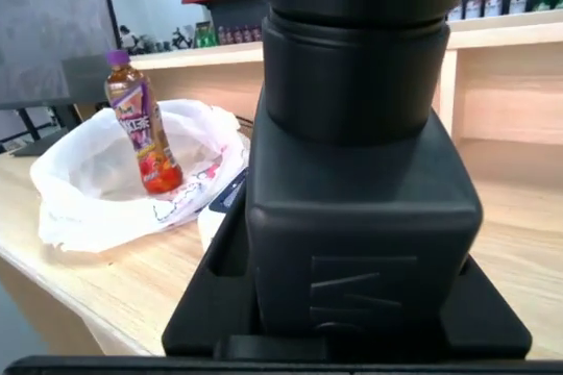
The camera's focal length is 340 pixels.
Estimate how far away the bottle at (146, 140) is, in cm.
50.1
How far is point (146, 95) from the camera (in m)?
0.497
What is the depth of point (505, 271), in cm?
30.2
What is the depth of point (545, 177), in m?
0.415
